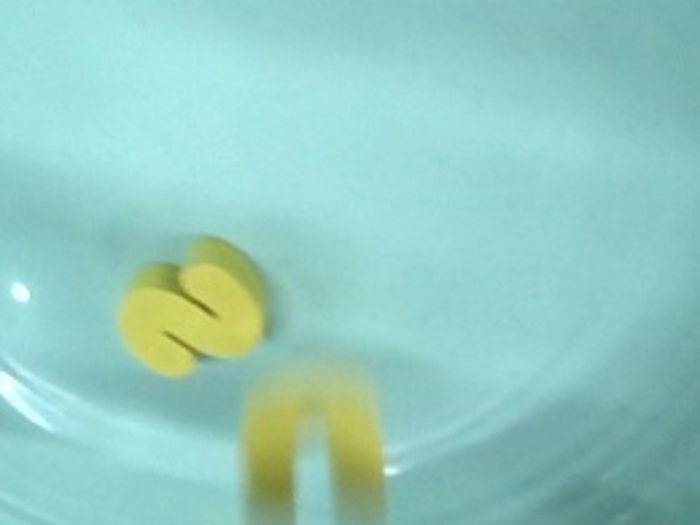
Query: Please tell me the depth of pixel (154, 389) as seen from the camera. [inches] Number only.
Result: 7.7
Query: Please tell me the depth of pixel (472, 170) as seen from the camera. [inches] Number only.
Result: 6.7
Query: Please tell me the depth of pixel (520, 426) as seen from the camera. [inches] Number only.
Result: 7.8
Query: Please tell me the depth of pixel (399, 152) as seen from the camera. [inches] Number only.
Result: 6.6
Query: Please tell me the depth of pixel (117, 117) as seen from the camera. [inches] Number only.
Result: 6.5
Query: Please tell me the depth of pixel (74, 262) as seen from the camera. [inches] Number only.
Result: 7.1
